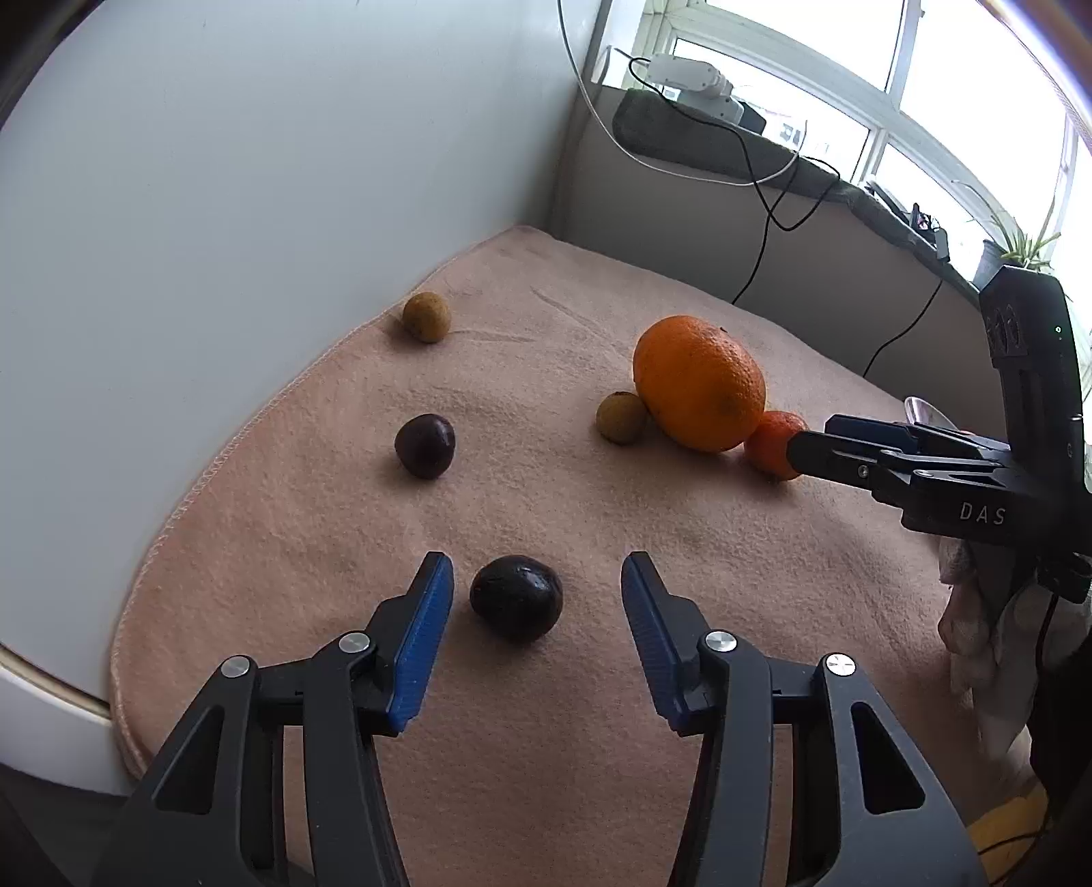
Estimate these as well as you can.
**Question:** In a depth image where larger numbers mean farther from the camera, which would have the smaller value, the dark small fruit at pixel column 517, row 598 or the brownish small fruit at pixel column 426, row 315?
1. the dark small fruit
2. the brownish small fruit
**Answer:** 1

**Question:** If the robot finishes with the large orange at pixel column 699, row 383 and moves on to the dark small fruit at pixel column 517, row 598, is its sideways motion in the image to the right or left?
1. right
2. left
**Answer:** 2

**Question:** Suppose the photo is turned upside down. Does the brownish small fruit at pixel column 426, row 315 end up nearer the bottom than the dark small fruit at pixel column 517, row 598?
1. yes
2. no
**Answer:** 1

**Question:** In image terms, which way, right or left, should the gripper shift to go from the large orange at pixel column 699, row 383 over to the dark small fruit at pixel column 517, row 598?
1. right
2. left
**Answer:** 2

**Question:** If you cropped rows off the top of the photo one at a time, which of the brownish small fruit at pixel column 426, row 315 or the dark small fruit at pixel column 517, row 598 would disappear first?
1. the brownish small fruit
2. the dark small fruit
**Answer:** 1

